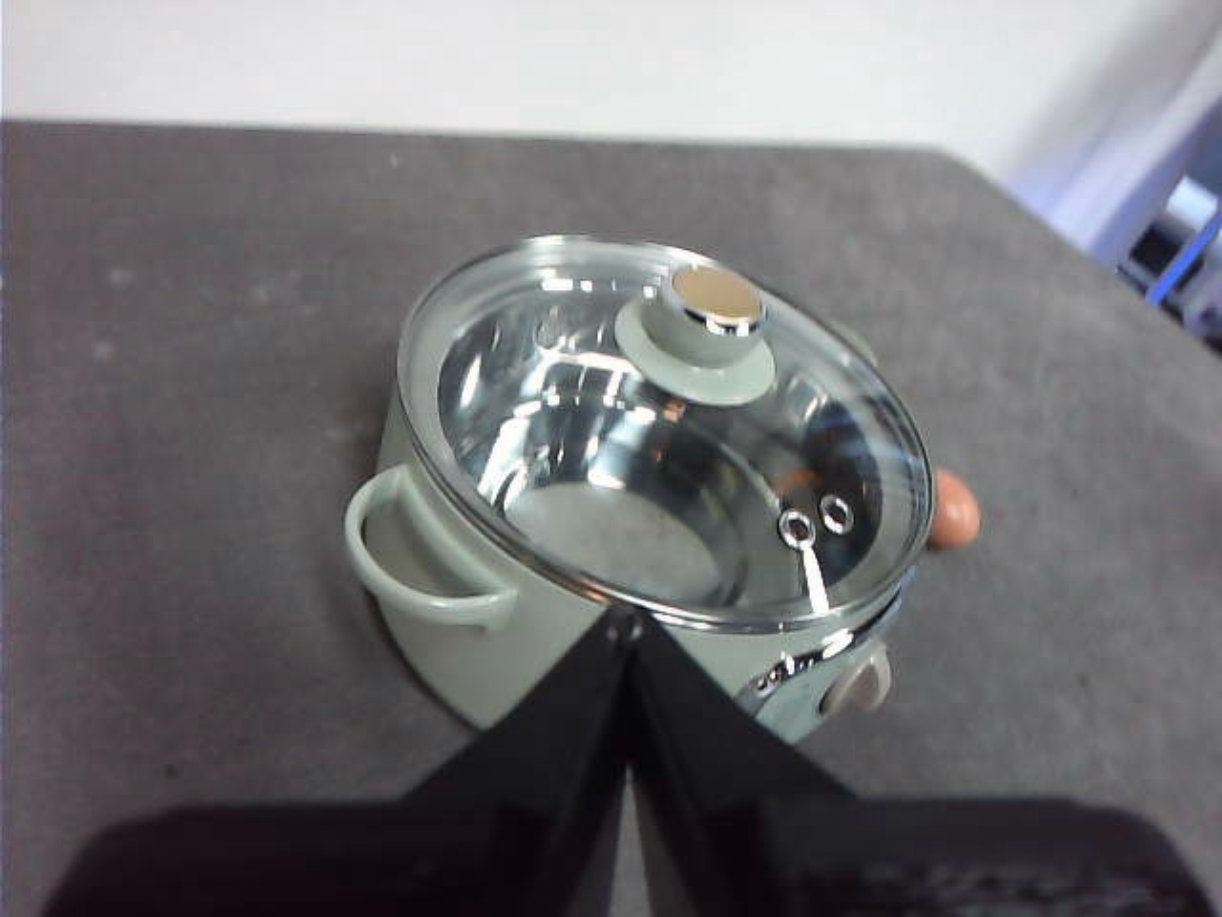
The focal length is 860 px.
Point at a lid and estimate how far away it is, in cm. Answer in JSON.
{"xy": [638, 430], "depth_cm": 48.6}
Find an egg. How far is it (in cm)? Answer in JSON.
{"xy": [957, 514], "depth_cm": 54.8}
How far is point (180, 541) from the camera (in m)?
0.420
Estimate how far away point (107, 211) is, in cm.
57.8
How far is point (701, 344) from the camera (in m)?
0.334
